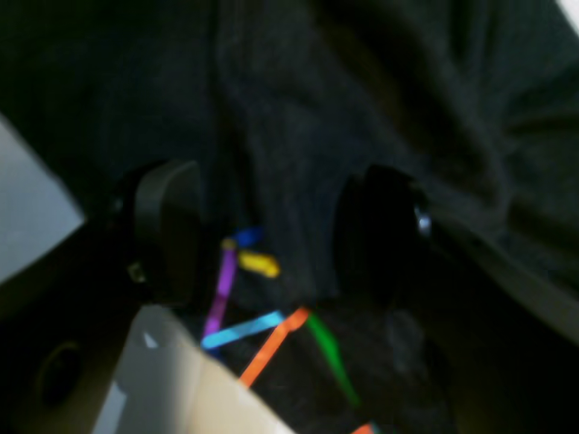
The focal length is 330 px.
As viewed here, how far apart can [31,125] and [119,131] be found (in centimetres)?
3.4

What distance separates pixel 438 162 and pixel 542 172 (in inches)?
2.00

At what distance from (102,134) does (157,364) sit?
0.329ft

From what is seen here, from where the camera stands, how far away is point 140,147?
0.424ft

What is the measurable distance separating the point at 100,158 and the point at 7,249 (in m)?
0.067

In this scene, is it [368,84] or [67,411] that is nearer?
[67,411]

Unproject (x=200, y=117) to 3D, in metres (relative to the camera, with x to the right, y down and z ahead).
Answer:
(-0.035, -0.039, 0.130)

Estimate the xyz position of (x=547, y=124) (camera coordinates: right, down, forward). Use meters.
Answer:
(0.116, -0.042, 0.152)

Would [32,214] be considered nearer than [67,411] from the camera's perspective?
No

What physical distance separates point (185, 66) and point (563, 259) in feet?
0.619

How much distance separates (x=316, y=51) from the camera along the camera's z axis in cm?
13.9

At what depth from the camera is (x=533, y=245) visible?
6.12 inches

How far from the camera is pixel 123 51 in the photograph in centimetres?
12.9

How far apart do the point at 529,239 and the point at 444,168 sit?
54 millimetres

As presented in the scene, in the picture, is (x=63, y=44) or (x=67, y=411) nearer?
(x=67, y=411)

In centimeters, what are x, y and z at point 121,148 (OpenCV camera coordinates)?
(-6.7, -2.7, 12.8)

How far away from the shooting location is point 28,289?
0.059 meters

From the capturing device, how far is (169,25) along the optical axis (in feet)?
0.431

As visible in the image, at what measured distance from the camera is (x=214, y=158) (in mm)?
130

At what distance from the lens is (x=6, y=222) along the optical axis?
144 millimetres

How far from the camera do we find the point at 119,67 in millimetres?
128
